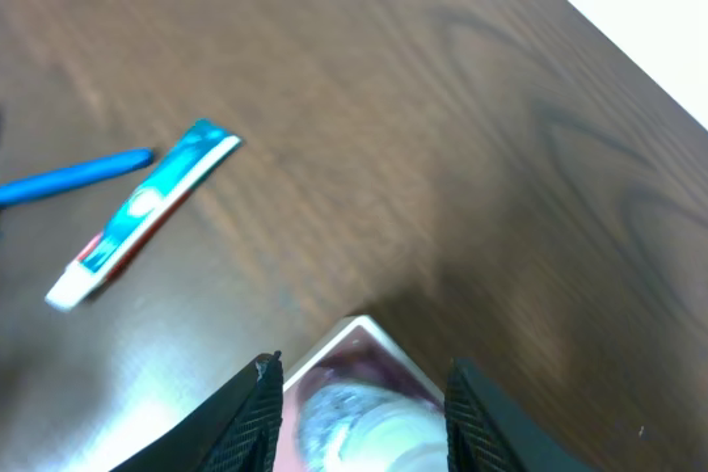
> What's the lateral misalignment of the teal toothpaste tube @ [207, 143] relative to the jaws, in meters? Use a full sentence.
The left/right displacement of the teal toothpaste tube @ [207, 143] relative to the tool tip is 0.103 meters to the left.
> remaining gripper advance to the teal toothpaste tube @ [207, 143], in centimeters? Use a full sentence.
The gripper's remaining advance to be level with the teal toothpaste tube @ [207, 143] is 21.1 centimeters.
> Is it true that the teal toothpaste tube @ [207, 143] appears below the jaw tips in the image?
No.
